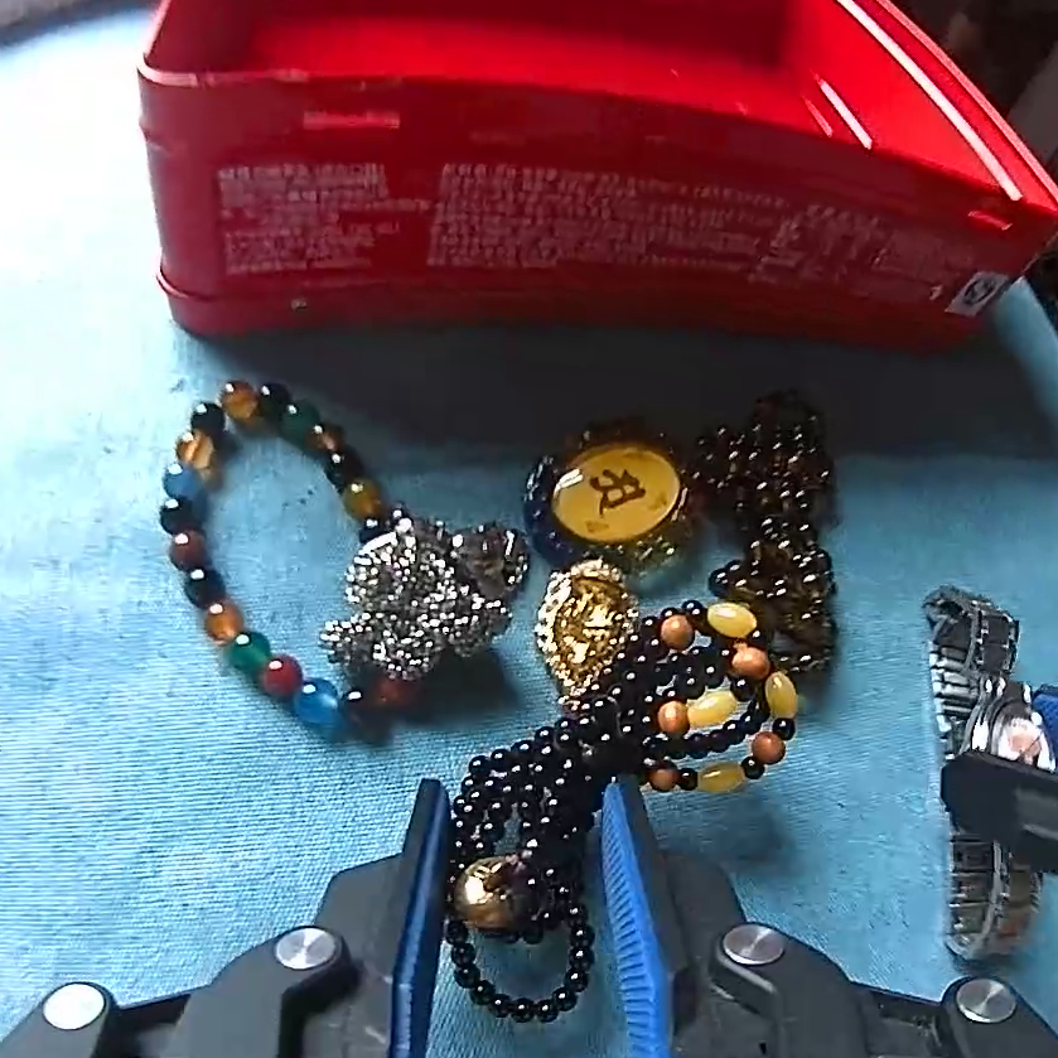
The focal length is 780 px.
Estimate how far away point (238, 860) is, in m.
0.12
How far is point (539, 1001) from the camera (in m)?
0.12
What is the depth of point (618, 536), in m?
0.16
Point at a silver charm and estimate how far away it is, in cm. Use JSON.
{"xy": [431, 593], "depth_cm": 13.5}
